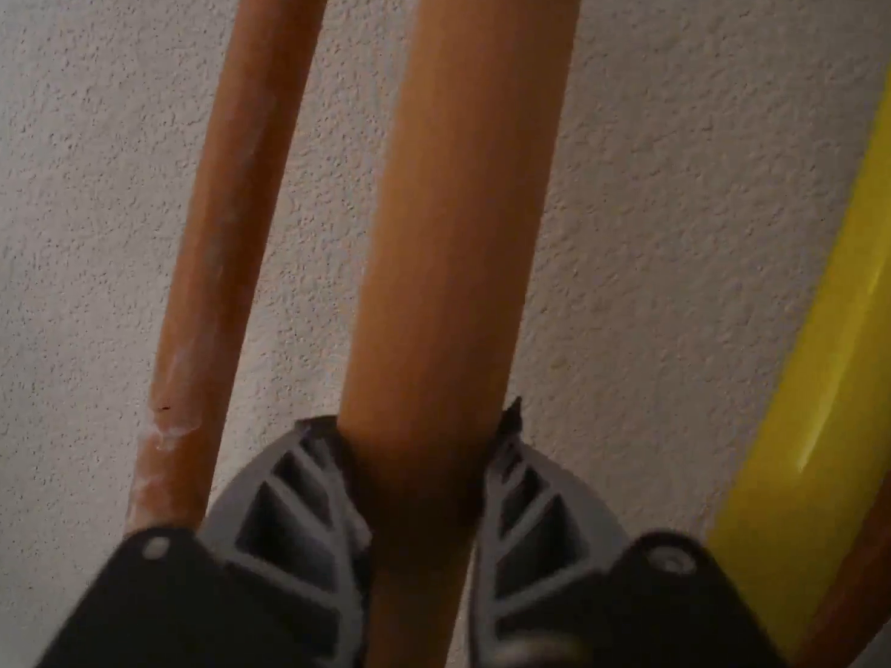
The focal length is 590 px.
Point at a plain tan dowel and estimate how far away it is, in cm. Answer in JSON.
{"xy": [474, 128], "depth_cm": 9.3}
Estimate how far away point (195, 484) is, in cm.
16.7
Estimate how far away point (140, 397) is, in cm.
30.7
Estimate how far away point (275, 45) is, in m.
0.157
